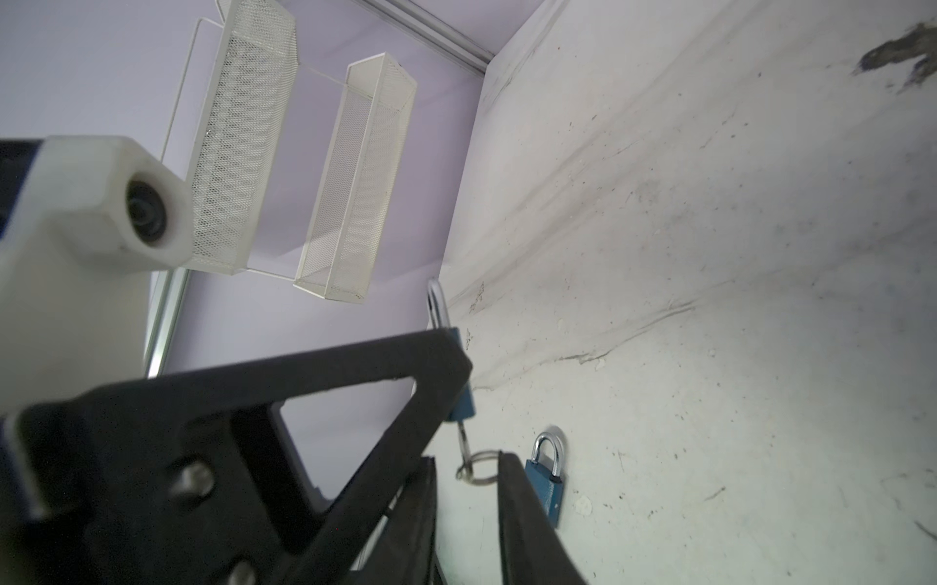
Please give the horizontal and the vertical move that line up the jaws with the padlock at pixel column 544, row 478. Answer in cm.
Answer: right by 6.6; down by 15.4
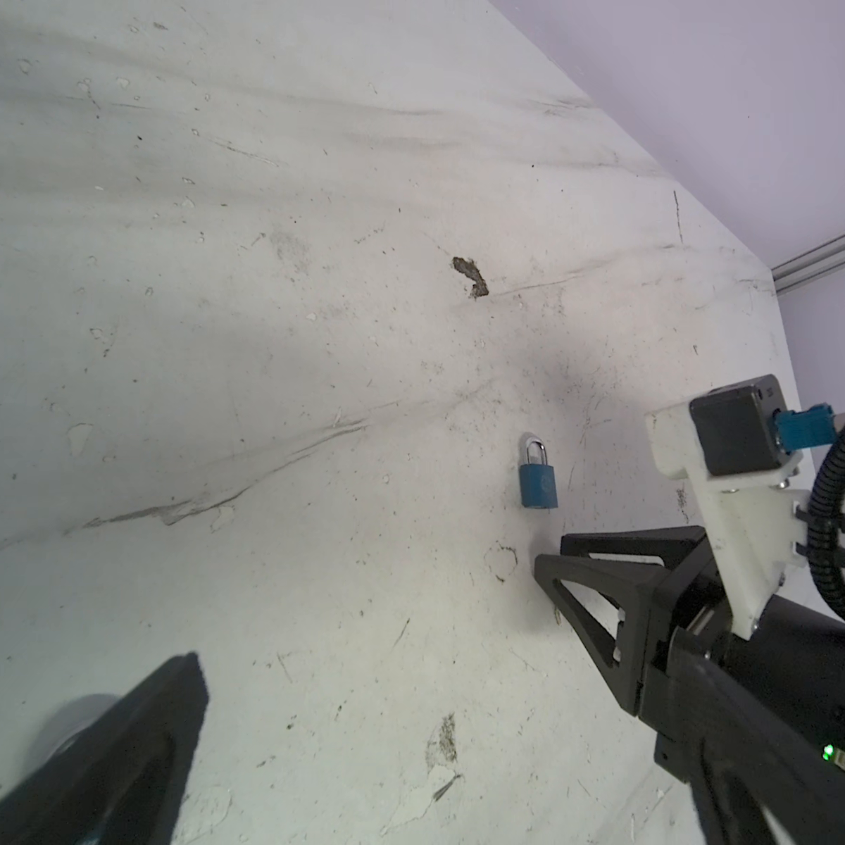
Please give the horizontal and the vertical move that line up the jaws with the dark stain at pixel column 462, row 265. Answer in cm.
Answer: right by 1.7; up by 3.1
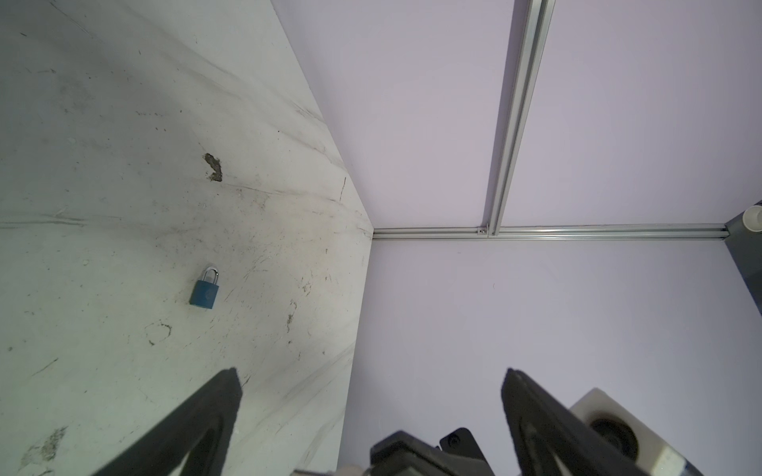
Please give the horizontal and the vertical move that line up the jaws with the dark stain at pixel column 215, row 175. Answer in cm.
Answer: left by 18.1; up by 0.5
